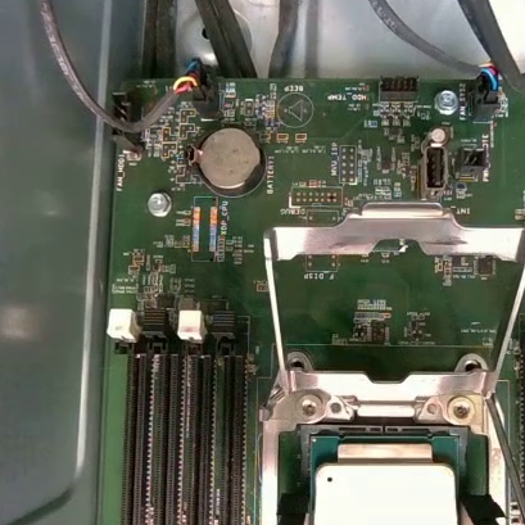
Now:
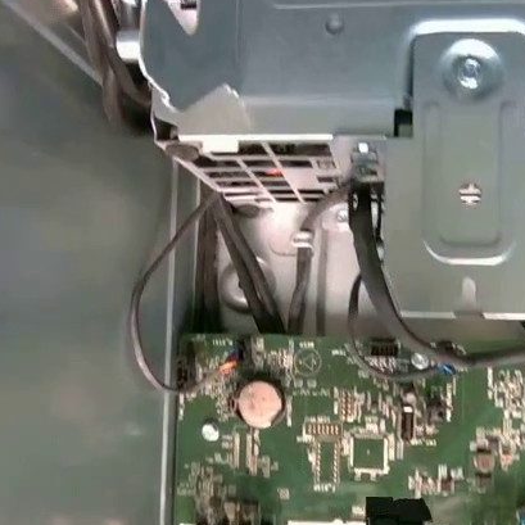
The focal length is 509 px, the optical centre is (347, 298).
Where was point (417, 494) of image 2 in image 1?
[447, 280]
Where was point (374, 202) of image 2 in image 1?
out of view
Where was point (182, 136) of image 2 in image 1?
out of view
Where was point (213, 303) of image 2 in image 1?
[168, 62]
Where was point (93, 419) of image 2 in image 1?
out of view
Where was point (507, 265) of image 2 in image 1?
out of view
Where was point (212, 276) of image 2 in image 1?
[167, 27]
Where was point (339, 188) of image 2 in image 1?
out of view
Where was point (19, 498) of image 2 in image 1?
out of view
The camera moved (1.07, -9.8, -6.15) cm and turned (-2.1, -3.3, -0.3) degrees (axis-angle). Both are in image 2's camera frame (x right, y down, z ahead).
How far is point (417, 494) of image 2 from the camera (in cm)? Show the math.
In image 1: (447, 280)
Lens distortion: small
Without the rotation = (447, 280) rotated by (2.1, 3.3, 0.3) degrees = (478, 262)
Disparity in y = 262 - 494 = -232 px
Pixels from centre = 262 - 298 = -36 px
Depth = (focal length · move down - pixels from centre · move ahead) / disparity = (509 · (-9.8) - (-36) · (-6.15)) / (-232) = (-4988.2 - 221.4) / (-232) = -5209.6 / (-232) = 22.5 cm
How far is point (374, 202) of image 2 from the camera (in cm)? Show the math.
In image 1: out of view, so can't triangulate
Depth ≈ 17.1 cm
